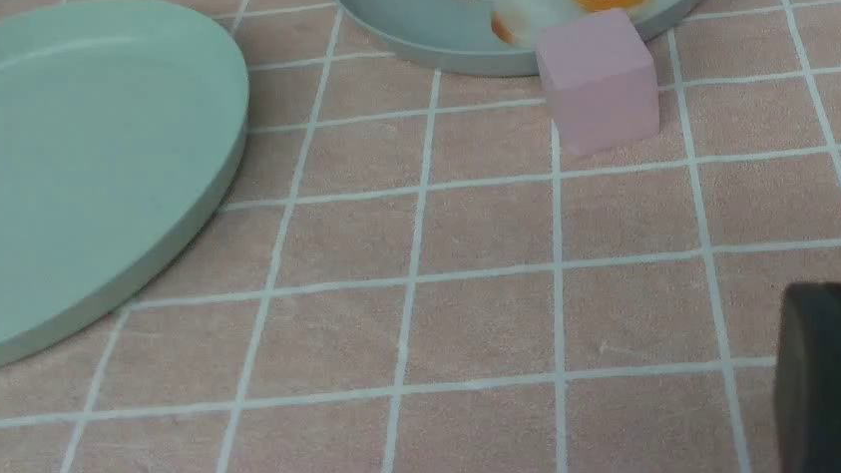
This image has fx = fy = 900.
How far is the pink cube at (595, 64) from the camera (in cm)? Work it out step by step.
Physical size ≈ 4.6 cm
Opposite edges: (583, 18), (617, 144)
Size in pixels = √((617 − 583)² + (144 − 18)²) = 131 px
Distance from the camera = focal length × physical size ÷ size in pixels = 900 × 4.6 ÷ 131 = 31.6 cm
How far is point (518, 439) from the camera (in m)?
0.249
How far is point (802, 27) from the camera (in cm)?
35.9
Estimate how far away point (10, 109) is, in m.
0.386
